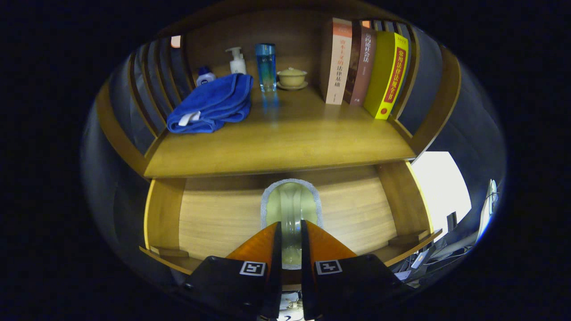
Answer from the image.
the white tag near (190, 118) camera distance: 8.3 inches.
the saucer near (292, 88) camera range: 13.3 inches.
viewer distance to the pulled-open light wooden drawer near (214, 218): 10.3 inches.
